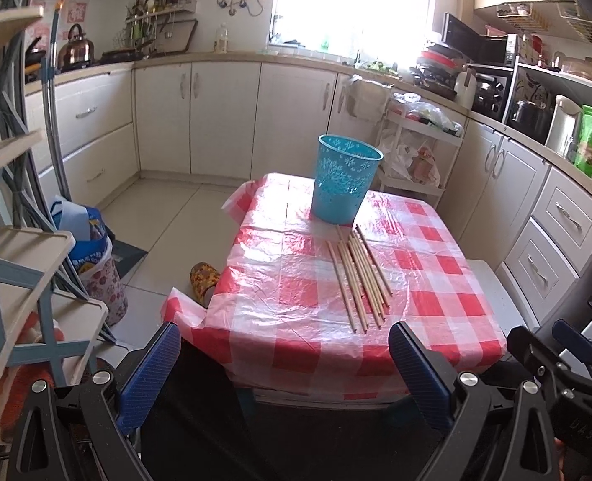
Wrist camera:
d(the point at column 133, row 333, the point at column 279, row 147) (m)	1.09
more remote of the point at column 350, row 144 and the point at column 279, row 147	point at column 279, row 147
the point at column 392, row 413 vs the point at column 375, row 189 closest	point at column 392, row 413
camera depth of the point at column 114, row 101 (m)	0.94
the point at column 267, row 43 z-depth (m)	1.34
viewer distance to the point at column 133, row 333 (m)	0.66
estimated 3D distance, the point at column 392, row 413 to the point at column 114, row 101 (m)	1.73
